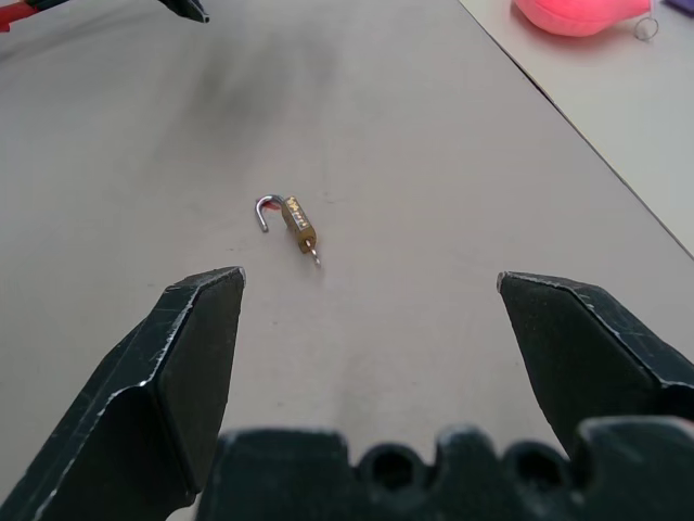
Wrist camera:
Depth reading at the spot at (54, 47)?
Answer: About 34.5 cm.
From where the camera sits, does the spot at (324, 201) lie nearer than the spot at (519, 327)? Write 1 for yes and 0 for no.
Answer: 0
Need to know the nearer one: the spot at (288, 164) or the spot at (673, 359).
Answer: The spot at (673, 359).
